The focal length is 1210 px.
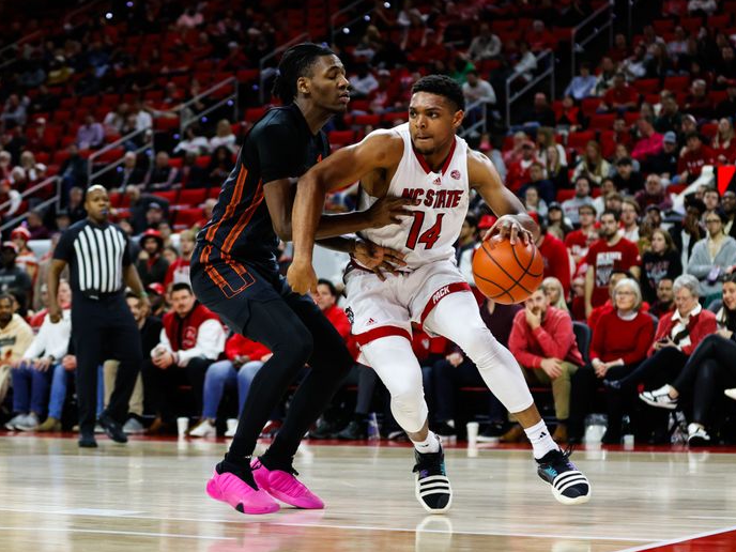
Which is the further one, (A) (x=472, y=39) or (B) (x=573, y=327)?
(A) (x=472, y=39)

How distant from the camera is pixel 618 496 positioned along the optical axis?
4.76 m

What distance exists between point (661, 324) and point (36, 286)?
697 centimetres

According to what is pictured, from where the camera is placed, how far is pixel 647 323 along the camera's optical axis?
352 inches

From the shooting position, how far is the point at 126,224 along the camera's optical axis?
14.5 meters

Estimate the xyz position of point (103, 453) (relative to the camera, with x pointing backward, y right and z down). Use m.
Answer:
(-7.95, -1.73, 1.16)

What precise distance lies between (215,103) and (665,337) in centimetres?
1151

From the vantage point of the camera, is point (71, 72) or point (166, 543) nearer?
point (166, 543)

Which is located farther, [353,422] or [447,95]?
[353,422]

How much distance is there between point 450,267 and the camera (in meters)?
4.57

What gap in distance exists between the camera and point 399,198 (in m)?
4.36

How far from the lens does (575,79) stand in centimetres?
1524

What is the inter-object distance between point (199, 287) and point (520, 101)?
39.4ft

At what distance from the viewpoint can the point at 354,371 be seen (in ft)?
32.8

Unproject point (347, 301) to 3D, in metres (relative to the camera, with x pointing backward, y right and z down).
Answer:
(-4.65, -0.08, 0.10)

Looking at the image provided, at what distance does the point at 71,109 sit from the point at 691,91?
446 inches

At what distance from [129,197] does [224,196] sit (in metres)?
11.8

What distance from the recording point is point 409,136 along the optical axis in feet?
14.5

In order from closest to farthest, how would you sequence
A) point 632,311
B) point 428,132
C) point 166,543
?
point 166,543
point 428,132
point 632,311

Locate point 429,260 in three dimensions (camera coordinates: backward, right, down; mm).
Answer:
(-4528, 230, -58)

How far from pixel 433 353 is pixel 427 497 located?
542 cm

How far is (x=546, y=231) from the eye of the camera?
33.3 ft

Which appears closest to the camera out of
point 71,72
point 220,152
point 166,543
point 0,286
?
point 166,543
